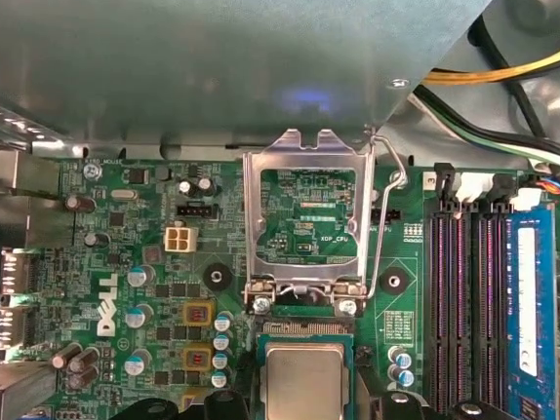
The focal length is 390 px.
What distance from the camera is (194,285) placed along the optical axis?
0.16 m

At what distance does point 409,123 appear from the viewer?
0.17 metres

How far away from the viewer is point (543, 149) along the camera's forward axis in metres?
0.16

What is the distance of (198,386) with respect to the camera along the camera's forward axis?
0.16 metres

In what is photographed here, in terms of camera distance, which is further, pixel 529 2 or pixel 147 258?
pixel 529 2

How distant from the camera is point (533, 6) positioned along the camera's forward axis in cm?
18.4

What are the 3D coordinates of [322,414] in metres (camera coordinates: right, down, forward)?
(0.016, 0.078, 0.146)

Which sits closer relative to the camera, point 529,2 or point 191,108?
point 191,108

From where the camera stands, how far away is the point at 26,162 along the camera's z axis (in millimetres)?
147

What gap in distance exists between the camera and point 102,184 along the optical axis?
16.7 cm

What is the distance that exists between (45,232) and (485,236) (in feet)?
0.57

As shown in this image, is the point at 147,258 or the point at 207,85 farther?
the point at 147,258

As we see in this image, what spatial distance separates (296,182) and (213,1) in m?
0.10

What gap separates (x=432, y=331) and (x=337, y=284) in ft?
0.15

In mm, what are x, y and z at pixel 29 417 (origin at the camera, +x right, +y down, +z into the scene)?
(-103, 86, 157)

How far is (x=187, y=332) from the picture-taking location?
0.531ft

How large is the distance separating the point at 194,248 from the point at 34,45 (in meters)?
0.09

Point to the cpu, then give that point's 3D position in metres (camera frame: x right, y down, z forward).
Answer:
[304,385], at (0.010, 0.067, 0.146)
